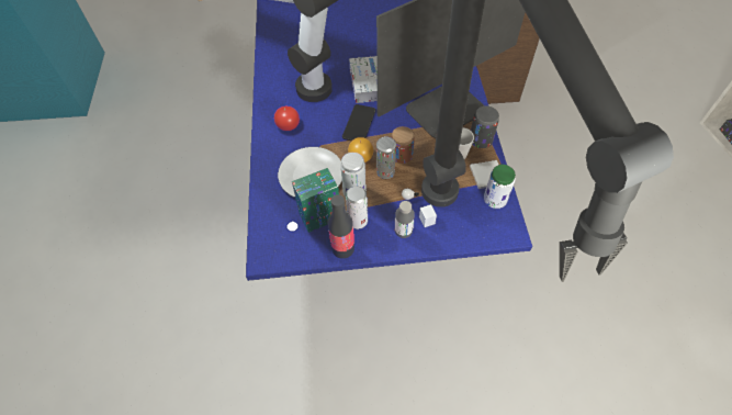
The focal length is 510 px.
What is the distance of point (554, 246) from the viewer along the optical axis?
2.26 meters

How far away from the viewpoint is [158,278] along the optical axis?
2228mm

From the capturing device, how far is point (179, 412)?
1942 mm

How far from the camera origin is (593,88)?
708 mm

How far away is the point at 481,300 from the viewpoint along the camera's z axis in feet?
7.01

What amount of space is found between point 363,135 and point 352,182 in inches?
9.96

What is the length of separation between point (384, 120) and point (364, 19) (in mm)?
502

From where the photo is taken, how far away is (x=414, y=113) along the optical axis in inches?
63.28

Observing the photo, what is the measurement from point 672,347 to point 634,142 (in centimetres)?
170.1

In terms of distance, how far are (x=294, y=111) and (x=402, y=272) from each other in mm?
945

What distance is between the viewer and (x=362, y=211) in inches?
52.32

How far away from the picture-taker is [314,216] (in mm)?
1347

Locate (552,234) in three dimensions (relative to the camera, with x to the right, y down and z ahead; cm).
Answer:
(84.9, 12.2, 229.4)

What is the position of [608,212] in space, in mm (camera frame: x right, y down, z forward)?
(375, 8, 772)

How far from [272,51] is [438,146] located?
0.82 metres

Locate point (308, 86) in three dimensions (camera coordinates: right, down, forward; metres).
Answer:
(-0.179, -0.384, 1.624)

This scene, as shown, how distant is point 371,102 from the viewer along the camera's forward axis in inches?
64.94

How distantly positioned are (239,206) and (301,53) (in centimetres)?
108.6
